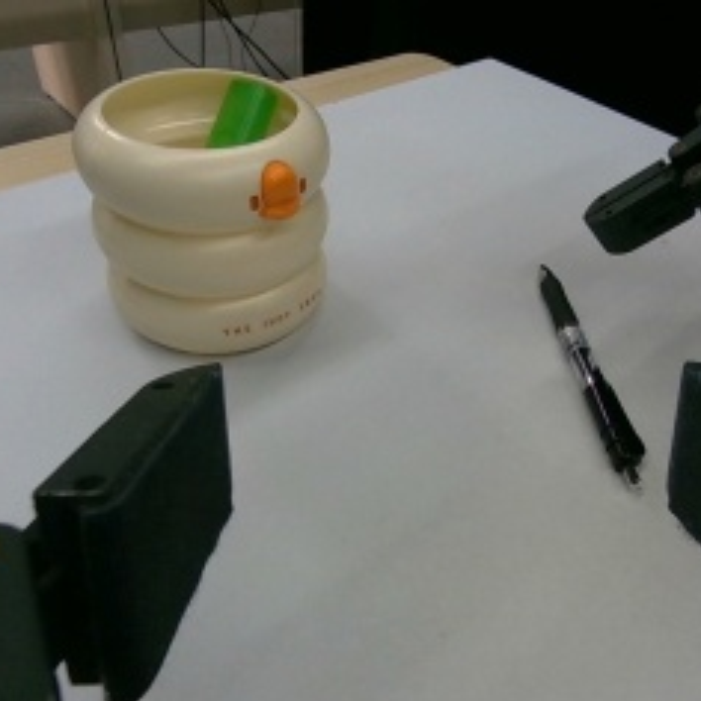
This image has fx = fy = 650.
How far should the jaws open to grab the cream pot located at [203, 209]? Tell me briefly.
Answer: Best guess: 3.7 in.
Camera distance of the cream pot located at [203, 209]? Tell me briefly.
Answer: The camera is 9.4 in from the cream pot located at [203, 209].
